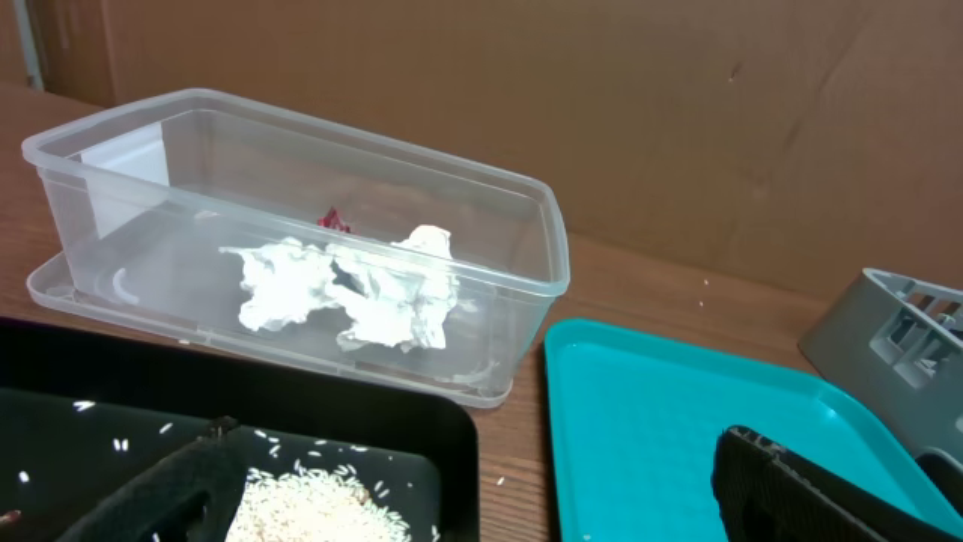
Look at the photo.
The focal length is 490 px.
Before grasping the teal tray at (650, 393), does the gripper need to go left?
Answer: No
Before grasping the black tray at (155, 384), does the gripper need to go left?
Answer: Yes
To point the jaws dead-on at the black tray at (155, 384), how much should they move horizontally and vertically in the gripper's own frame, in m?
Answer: Left by 0.172 m; down by 0.093 m
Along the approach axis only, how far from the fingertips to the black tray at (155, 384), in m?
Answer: 0.132 m
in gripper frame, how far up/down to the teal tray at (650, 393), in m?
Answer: Down by 0.191 m
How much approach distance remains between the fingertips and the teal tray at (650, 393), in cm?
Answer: 24.2 cm
